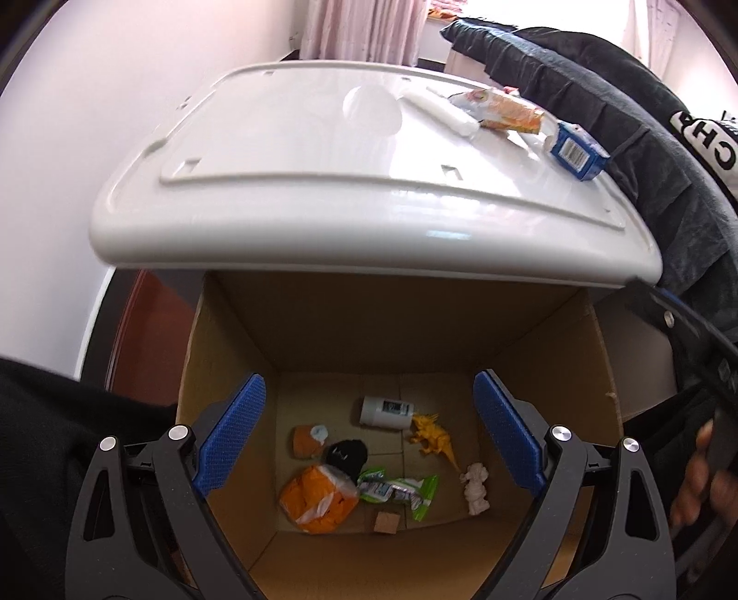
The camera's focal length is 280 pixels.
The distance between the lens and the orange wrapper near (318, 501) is 11.9in.
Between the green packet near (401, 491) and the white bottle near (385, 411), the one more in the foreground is the green packet.
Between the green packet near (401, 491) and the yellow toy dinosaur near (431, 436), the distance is 4.0in.
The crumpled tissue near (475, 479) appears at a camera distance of 14.4in.
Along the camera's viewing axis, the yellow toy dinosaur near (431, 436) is 15.6in out.
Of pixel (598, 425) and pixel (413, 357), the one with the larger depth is pixel (413, 357).
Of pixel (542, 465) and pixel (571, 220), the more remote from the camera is pixel (571, 220).
